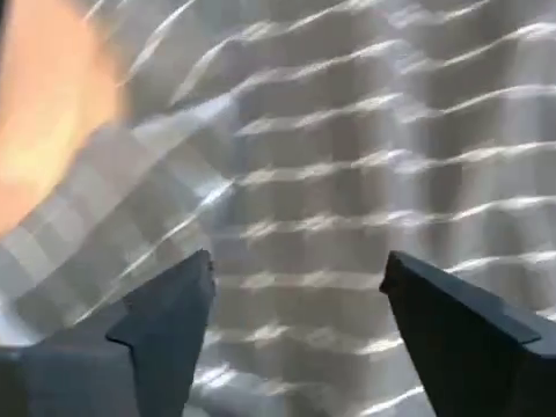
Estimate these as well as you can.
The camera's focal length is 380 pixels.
The gripper needs to line up with the cloth at pixel <352, 129>; what side-to-side move does that take? Use centimetres.
Answer: Right 3.3cm.
Compute the up-down displacement of the cloth at pixel <352, 129> from the gripper's pointing axis in the gripper's own frame. Use centimetres.
Answer: Up 2.3cm.
Distance the end effector must still advance to draw level with the cloth at pixel <352, 129>? Use centimetres.
Answer: 12.4cm.
